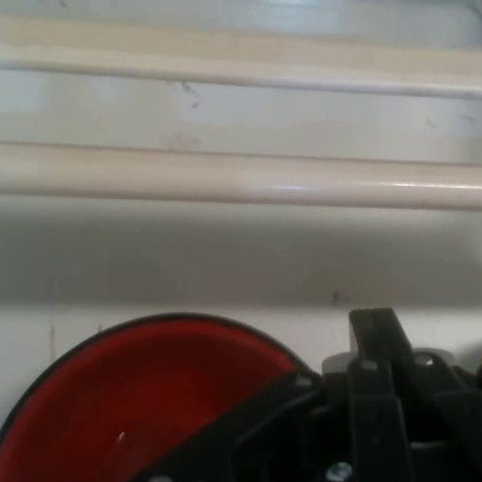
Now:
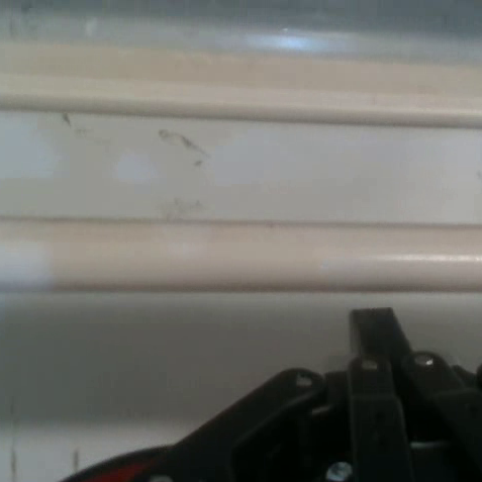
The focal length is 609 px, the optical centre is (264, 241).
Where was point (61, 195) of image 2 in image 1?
[84, 128]
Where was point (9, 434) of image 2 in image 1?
[48, 311]
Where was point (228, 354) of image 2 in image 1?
[217, 259]
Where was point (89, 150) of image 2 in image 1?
[106, 91]
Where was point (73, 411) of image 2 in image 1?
[96, 297]
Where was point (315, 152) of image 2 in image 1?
[295, 98]
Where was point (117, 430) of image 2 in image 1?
[130, 312]
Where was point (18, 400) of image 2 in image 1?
[54, 287]
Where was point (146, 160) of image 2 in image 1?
[153, 101]
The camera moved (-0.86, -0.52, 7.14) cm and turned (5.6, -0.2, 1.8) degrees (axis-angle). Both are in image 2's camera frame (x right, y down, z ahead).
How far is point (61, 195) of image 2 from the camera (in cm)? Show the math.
In image 1: (84, 128)
Lens distortion: small
With the camera's turn undone = (84, 128) rotated by (-5.6, 0.2, -1.8) degrees = (86, 194)
Disparity in x = 86 - 61 = 25 px
Pixels from centre = 86 - 264 = -178 px
Depth = (focal length × move right - pixels from centre × move ahead) / disparity = (609 × (-0.86) - (-178) × 7.14) / 25 = (-523.74 - (-1270.92)) / 25 = 747.18 / 25 = 29.9 cm
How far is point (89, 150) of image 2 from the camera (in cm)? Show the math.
In image 1: (106, 91)
Lens distortion: small
With the camera's turn undone = (106, 91) rotated by (-5.6, 0.2, -1.8) degrees = (108, 158)
Disparity in x = 108 - 89 = 19 px
Pixels from centre = 108 - 264 = -156 px
Depth = (focal length × move right - pixels from centre × move ahead) / disparity = (609 × (-0.86) - (-156) × 7.14) / 19 = (-523.74 - (-1113.84)) / 19 = 590.1 / 19 = 31.1 cm
